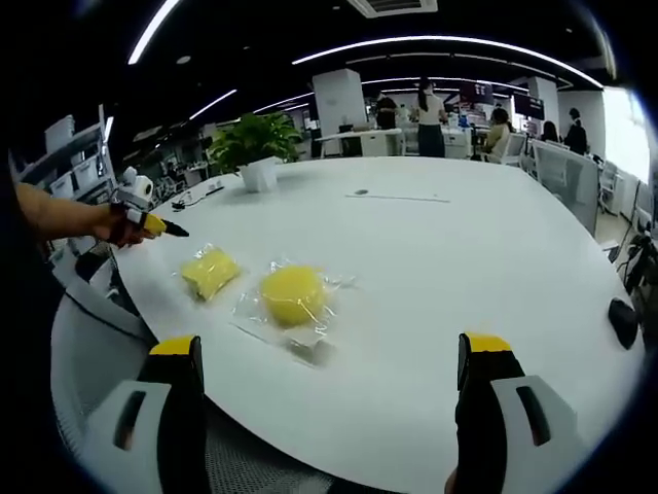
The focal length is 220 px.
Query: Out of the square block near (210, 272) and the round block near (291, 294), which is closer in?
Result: The round block.
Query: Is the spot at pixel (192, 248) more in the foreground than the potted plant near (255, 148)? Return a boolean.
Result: True
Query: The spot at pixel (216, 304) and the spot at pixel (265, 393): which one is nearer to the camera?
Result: The spot at pixel (265, 393).
